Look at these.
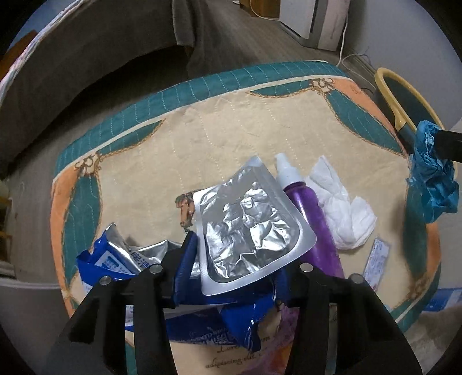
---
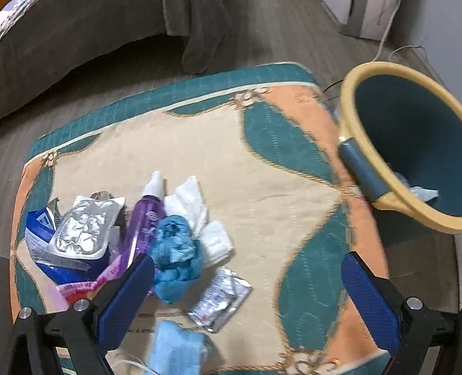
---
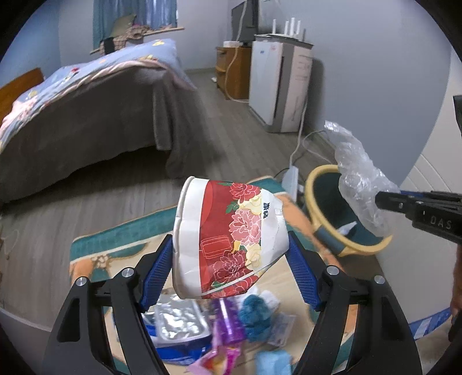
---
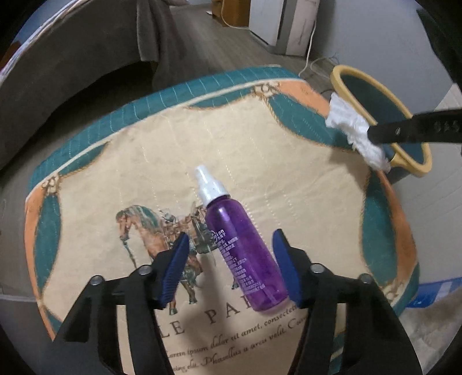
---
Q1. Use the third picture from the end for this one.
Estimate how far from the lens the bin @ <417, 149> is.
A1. 32.6 cm

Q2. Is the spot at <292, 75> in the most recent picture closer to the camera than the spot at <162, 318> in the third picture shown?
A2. no

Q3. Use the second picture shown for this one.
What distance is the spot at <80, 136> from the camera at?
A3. 29.7 cm

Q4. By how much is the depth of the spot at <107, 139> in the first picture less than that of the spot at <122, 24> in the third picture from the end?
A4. 36.0 cm

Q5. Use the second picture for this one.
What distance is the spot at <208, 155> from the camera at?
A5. 25.5 cm

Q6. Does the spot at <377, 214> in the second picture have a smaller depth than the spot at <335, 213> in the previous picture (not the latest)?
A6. yes

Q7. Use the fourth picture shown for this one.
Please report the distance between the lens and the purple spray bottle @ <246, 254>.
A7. 11.2 cm

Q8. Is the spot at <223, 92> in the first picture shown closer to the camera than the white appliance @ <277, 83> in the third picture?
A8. yes

